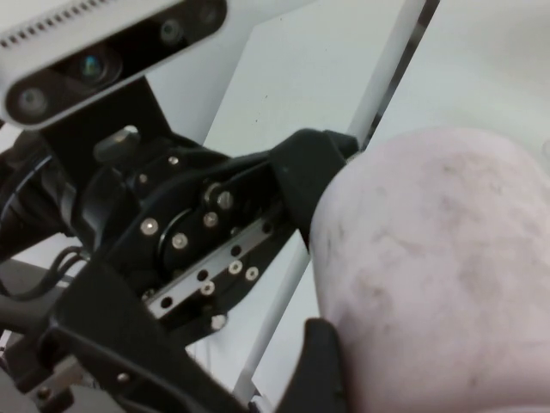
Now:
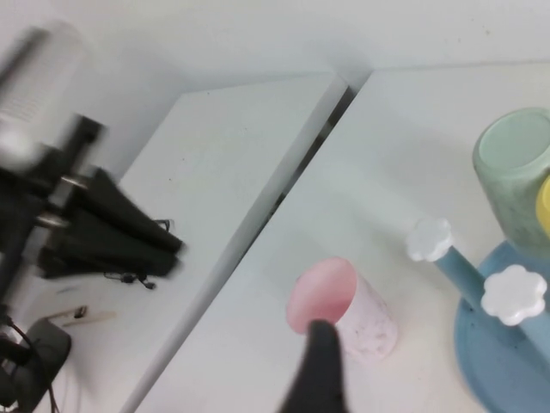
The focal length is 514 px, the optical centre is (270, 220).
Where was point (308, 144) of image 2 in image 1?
[400, 53]
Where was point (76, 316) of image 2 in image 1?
hidden
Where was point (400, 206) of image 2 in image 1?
[523, 105]
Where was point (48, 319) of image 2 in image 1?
hidden
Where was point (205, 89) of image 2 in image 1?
[277, 15]
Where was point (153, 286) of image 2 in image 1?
hidden
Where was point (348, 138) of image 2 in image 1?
[446, 36]
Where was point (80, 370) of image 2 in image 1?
hidden
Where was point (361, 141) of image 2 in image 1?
[463, 37]
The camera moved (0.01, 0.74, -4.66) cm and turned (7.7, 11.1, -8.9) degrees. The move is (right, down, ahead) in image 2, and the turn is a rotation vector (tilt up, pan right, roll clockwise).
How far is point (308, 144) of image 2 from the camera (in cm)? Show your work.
In image 1: (400, 53)
Lens distortion: small
With the camera's turn undone = (400, 53) rotated by (-7.7, -11.1, 8.9) degrees = (313, 144)
Disparity in x = 313 - 308 = 5 px, too small to triangulate
Estimated depth: about 82.6 cm
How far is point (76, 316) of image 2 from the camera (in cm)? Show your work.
In image 1: hidden, so can't triangulate
Estimated depth: about 100.3 cm
